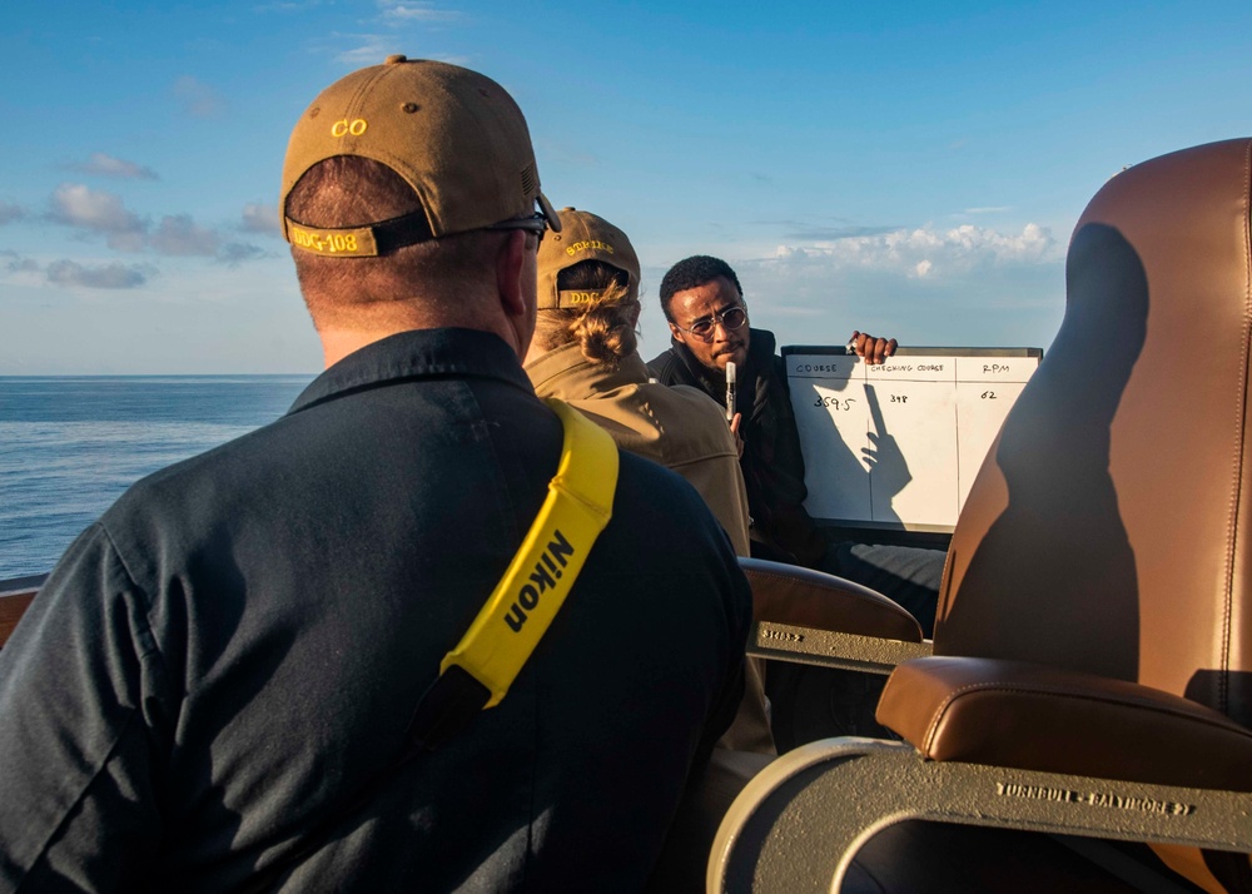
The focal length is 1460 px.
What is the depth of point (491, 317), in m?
1.404
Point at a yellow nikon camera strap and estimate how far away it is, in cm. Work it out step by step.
Pixel: (525, 585)
Opposite edges: (435, 748), (607, 435)
Size in pixels = sqrt((607 - 435)^2 + (748 - 435)^2) = 357 px
Real size ≈ 32.2 cm
Distance = focal length * real size / size in pixels = 1460 * 32.2 / 357 = 131.7 cm
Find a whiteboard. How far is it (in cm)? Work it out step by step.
Pixel: (900, 428)
Opposite edges: (805, 461), (1041, 358)
Size in pixels = sqrt((1041 - 805)^2 + (461 - 358)^2) = 257 px
Real size ≈ 48.4 cm
Distance = focal length * real size / size in pixels = 1460 * 48.4 / 257 = 275.0 cm
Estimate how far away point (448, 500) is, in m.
1.306
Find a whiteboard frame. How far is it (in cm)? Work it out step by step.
Pixel: (823, 487)
Opposite edges: (805, 502), (1041, 349)
Size in pixels = sqrt((1041 - 805)^2 + (502 - 349)^2) = 281 px
Real size ≈ 53.7 cm
Distance = focal length * real size / size in pixels = 1460 * 53.7 / 281 = 279.0 cm
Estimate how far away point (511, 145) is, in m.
1.427
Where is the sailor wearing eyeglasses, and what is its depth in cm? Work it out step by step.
Pixel: (776, 432)
Opposite edges: (671, 267), (927, 631)
Size in pixels = sqrt((927 - 671)^2 + (631 - 267)^2) = 445 px
Real size ≈ 85.3 cm
Distance = focal length * real size / size in pixels = 1460 * 85.3 / 445 = 279.9 cm
